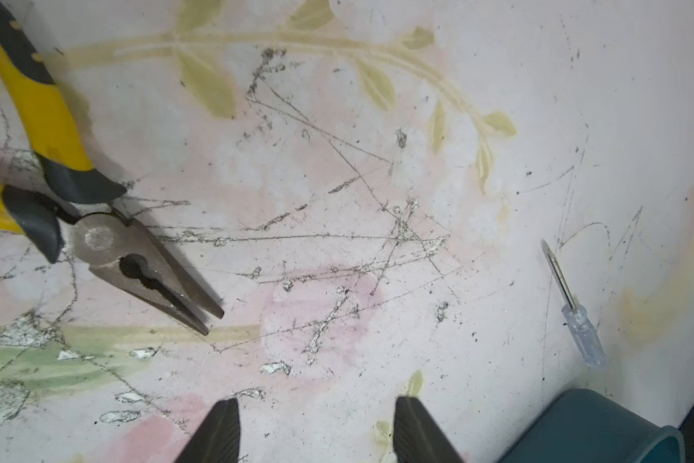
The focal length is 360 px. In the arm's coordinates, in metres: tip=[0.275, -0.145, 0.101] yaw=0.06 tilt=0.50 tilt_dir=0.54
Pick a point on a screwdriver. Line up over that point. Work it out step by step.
Screwdriver: at (584, 334)
Where the gripper would land: (237, 286)
Error right in the image ≈ 0.286 m
Error up in the image ≈ -0.093 m
Image right, in the arm's axes = (cos(yaw), sin(yaw)) = (cos(0.06), sin(0.06)) = (0.998, 0.060)
Image up, in the arm's axes = (-sin(yaw), cos(yaw)) = (-0.060, 0.998)
Move = error right × image right + error up × image up = 0.286 × (0.998, 0.060) + (-0.093) × (-0.060, 0.998) = (0.291, -0.076) m
Goal = tip + move = (0.275, -0.145) + (0.291, -0.076) = (0.566, -0.221) m
Length of the move = √(0.291² + (-0.076)²) = 0.301 m
Already lined up (within 0.02 m)? 0.301 ≥ 0.02, so no
